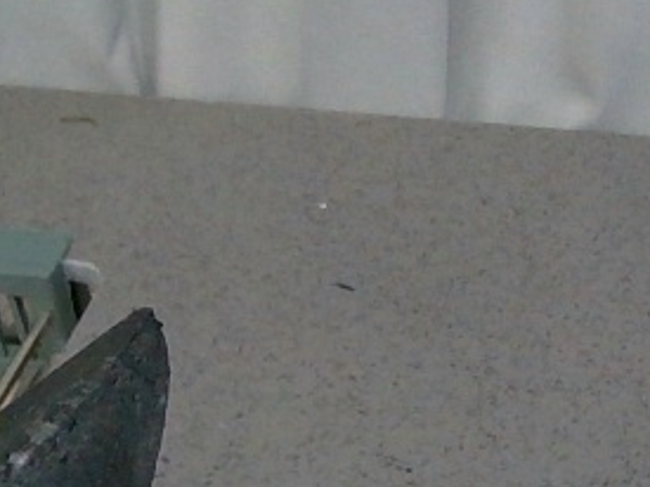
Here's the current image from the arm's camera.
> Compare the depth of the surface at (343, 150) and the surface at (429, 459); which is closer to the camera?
The surface at (429, 459)
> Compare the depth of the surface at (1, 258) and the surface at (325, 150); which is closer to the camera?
The surface at (1, 258)
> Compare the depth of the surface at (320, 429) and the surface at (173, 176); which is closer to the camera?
The surface at (320, 429)
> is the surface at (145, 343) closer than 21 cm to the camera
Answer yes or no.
Yes
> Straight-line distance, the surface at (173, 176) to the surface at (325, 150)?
9.7 cm
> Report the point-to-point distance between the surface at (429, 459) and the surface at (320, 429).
5.3 cm
